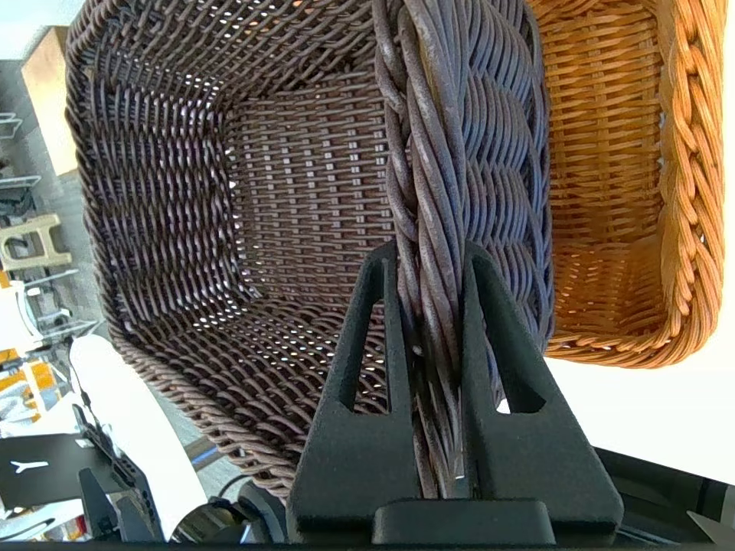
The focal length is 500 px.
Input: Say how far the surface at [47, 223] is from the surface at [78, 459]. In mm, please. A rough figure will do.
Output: 4057 millimeters
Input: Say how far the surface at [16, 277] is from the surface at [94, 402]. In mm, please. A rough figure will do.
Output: 4103 millimeters
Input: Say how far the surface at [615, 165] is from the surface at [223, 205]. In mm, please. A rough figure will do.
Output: 263 millimeters
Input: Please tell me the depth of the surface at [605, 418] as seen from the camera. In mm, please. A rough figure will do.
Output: 304 millimeters
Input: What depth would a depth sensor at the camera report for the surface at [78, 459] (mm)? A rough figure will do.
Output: 1194 millimeters
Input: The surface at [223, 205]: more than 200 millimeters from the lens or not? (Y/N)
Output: Y
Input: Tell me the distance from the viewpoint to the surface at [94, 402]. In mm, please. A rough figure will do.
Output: 1266 millimeters
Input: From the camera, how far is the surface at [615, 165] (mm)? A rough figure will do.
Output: 259 millimeters
